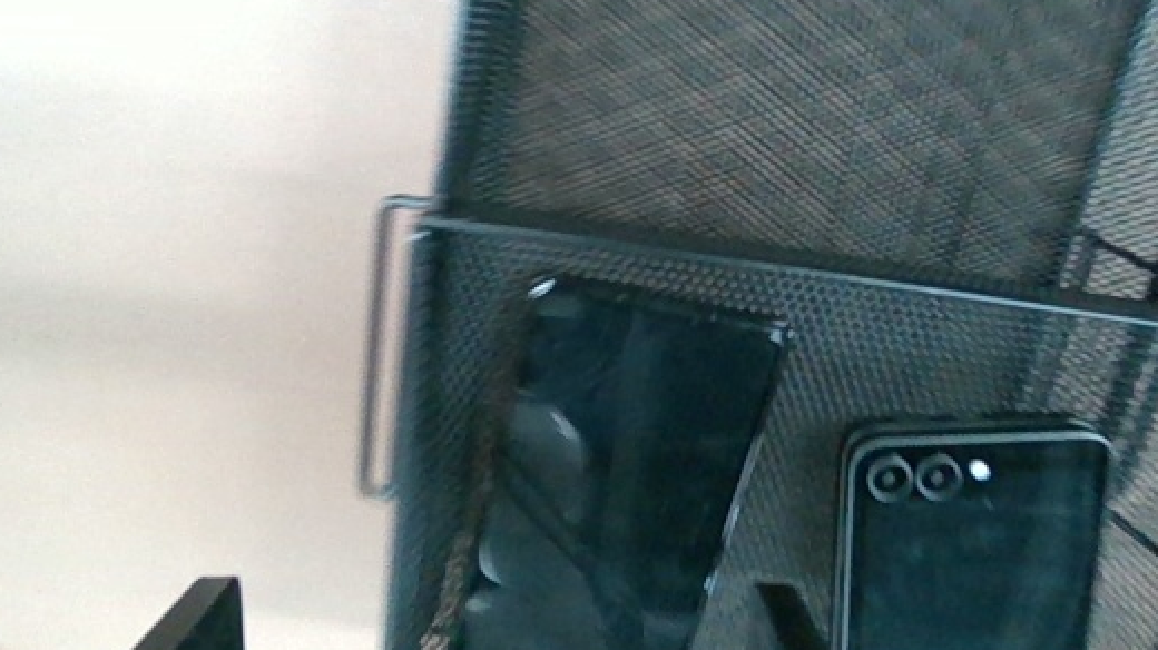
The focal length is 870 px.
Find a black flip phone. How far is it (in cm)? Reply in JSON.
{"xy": [972, 555], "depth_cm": 24.4}
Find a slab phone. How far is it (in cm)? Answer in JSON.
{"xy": [600, 535], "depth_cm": 25.3}
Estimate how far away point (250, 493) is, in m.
0.402
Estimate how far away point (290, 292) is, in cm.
37.3
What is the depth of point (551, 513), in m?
0.252
